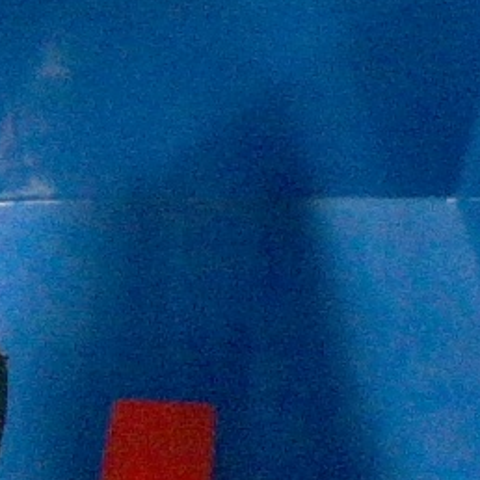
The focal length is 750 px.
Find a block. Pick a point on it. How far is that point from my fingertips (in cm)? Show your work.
Where the fingertips would meet: pixel (319, 366), depth ≈ 10.1 cm
Block: pixel (159, 467), depth ≈ 24.8 cm
Ahead = object depth − fingertip depth = 24.8 − 10.1 = 14.7 cm
Right of the fingertips ≈ -4.0 cm
Down from the fingertips ≈ 6.7 cm
Straight-line distance = √(ahead² + right² + down²) = √(14.7² + (-4.0)² + 6.7²) = 16.6 cm
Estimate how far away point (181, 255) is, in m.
0.37
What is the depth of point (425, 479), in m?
0.29
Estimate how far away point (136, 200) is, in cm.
39.7
